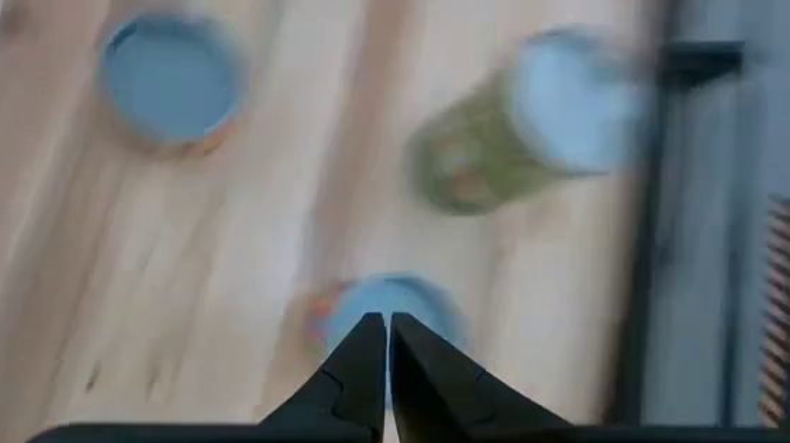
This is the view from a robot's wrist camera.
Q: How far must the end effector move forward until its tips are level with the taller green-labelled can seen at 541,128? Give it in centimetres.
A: 10.1cm forward.
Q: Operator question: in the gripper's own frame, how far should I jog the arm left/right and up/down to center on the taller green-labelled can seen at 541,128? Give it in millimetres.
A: The gripper should go 71mm to the right and 39mm up.
